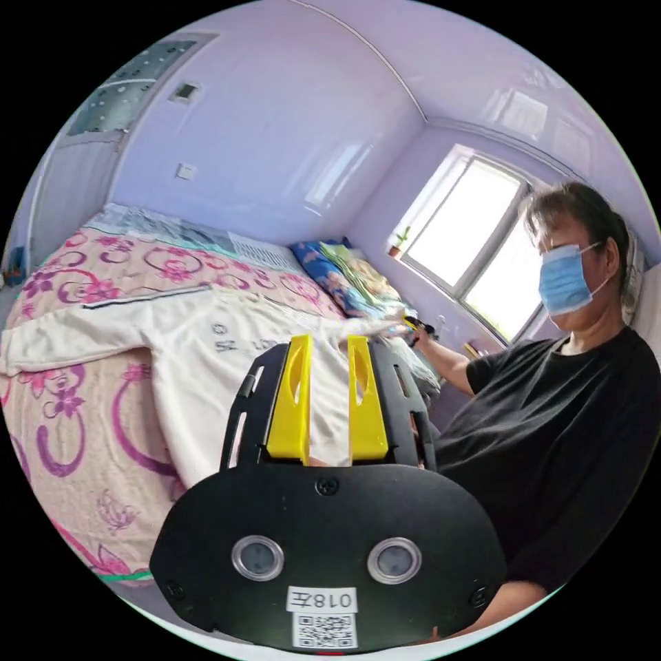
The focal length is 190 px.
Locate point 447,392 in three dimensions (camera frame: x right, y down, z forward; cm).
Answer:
(106.5, 52.8, 157.6)

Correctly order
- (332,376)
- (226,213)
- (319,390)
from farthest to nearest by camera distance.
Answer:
(226,213) → (332,376) → (319,390)

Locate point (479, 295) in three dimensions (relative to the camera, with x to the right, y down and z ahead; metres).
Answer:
(1.504, -0.420, 1.624)

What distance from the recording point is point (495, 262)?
1409 millimetres

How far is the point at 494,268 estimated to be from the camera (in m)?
1.443

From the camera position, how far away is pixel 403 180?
5.652ft

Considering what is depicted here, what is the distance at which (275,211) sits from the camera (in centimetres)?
156.8

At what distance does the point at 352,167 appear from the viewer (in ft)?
5.207

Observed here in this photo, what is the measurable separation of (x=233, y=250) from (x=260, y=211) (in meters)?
0.637

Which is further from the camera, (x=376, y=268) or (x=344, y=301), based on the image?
(x=376, y=268)

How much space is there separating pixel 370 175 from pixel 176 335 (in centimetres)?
243.4

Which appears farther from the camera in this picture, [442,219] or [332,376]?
[442,219]

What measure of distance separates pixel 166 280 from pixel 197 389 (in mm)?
499

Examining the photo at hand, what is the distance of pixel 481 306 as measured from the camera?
1.637 m

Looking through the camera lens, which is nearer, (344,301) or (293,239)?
(344,301)

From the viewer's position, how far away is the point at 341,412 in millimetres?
541

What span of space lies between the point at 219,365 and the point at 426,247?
2.041 meters

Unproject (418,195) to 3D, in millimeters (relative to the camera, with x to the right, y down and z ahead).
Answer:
(933, -1518, 1651)

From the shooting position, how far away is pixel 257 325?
2.247 feet

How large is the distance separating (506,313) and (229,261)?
7.924 feet

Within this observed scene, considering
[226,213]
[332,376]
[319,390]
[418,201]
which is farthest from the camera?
[418,201]

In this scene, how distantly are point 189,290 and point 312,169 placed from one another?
5.472ft

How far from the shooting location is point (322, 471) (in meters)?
0.051
